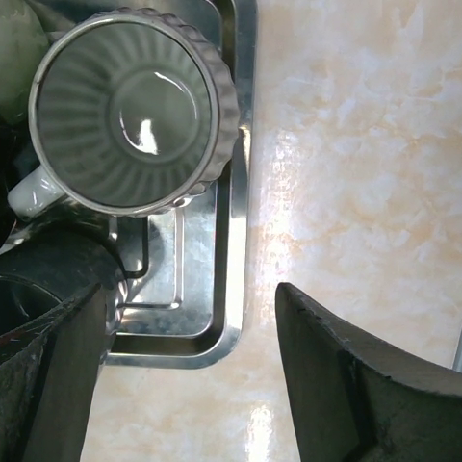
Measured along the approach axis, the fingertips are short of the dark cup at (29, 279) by 0.031 metres.
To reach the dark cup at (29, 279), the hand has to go left.
